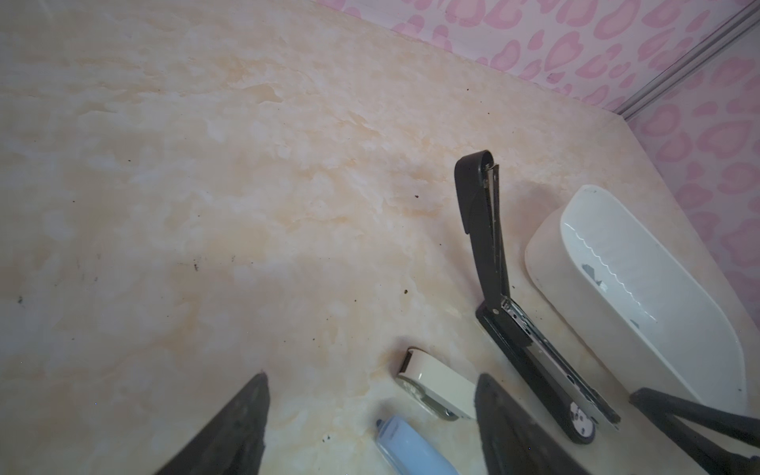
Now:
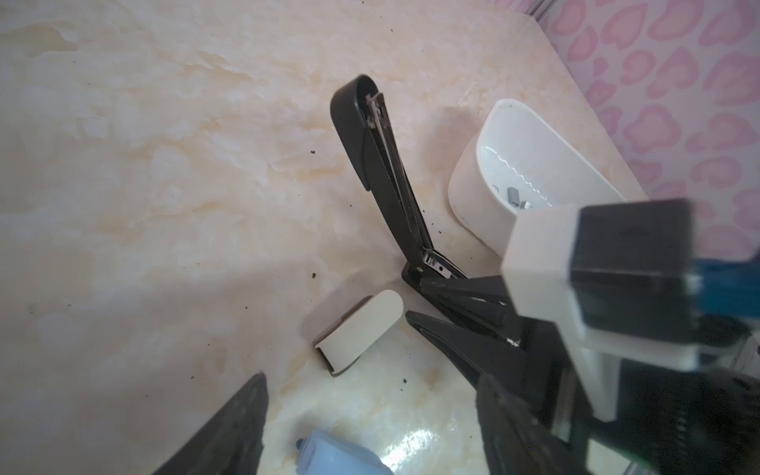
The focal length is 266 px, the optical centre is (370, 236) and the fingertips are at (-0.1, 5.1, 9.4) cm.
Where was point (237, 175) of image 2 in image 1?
[362, 201]
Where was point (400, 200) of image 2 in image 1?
[493, 247]
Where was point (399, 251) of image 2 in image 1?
[478, 290]
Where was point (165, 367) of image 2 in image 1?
[298, 325]
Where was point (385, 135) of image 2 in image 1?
[494, 194]
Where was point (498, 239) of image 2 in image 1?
[569, 307]
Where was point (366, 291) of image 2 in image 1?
[444, 316]
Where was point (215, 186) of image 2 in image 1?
[347, 206]
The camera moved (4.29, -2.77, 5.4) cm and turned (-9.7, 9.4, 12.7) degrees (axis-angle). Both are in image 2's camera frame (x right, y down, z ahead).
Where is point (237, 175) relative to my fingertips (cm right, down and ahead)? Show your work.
Match in image 1: (362, 201)
Lens distortion: small
Corrected for the turn = (362, 201) rotated by (9.7, -9.4, -12.7) degrees = (304, 161)
Parallax in x = 304 - 237 = 67 px
Pixels from centre = 304 - 370 = -66 px
Depth = (focal length * move right - pixels from centre * move ahead) / parallax = (266 * 4.29 - (-66) * 5.4) / 67 = (1141.14 - (-356.4)) / 67 = 1497.54 / 67 = 22.4 cm
Right of the camera ≈ -11.1 cm
Down from the camera ≈ -4.9 cm
Offset = (right, down, depth) - fingertips = (-11.1, -4.9, 22.4) - (-0.1, 5.1, 9.4) = (-11.0, -10.0, 13.0) cm
Would closing now pinch that exact spot? no
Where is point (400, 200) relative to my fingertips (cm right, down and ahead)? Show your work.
Match in image 1: (493, 247)
Lens distortion: small
Corrected for the turn = (493, 247) rotated by (9.7, -9.4, -12.7) degrees = (440, 181)
Parallax in x = 440 - 400 = 40 px
Pixels from centre = 440 - 370 = 70 px
Depth = (focal length * move right - pixels from centre * move ahead) / parallax = (266 * 4.29 - 70 * 5.4) / 40 = (1141.14 - 378) / 40 = 763.14 / 40 = 19.1 cm
Right of the camera ≈ 2.2 cm
Down from the camera ≈ -2.4 cm
Offset = (right, down, depth) - fingertips = (2.2, -2.4, 19.1) - (-0.1, 5.1, 9.4) = (2.3, -7.5, 9.7) cm
Would closing now pinch that exact spot? no
